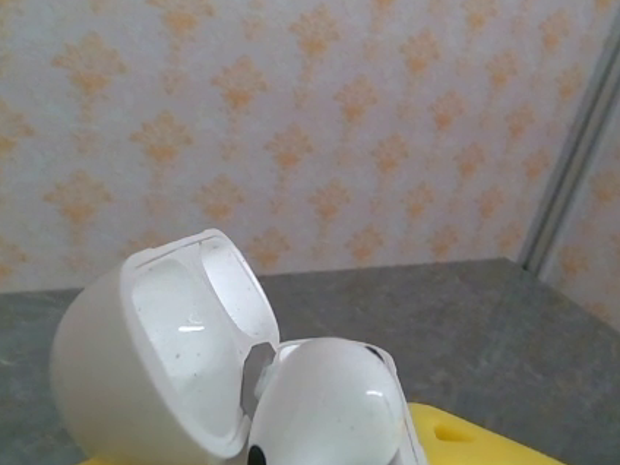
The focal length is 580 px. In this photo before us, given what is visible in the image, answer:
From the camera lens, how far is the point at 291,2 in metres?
0.557

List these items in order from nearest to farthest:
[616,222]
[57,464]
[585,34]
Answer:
[57,464] < [585,34] < [616,222]

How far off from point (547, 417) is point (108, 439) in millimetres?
585

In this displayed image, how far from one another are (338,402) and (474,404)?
1.760 feet

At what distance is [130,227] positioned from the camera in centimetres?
58.1

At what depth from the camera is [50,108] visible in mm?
493

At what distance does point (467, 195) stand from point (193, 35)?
0.457 meters

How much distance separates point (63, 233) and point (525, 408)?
482mm

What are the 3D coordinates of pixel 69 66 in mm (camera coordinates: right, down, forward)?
(-204, -141, 485)

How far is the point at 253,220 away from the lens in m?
0.653

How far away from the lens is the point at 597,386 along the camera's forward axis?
0.634 meters

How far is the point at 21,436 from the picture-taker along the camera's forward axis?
0.401m

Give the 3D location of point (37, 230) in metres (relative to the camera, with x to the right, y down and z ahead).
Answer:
(-0.254, -0.002, 0.534)

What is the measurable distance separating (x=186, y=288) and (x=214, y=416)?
0.054ft

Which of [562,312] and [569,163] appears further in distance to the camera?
[569,163]

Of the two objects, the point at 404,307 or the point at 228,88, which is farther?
the point at 404,307

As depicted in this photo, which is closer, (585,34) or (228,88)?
(228,88)

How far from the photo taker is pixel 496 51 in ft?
2.357

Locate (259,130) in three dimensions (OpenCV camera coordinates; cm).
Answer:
(-5.3, -10.7, 60.4)

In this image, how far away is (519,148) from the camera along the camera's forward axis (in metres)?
0.826

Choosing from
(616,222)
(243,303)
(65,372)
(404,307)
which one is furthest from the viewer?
(616,222)

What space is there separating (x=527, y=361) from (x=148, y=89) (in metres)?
0.496

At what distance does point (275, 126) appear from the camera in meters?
0.611
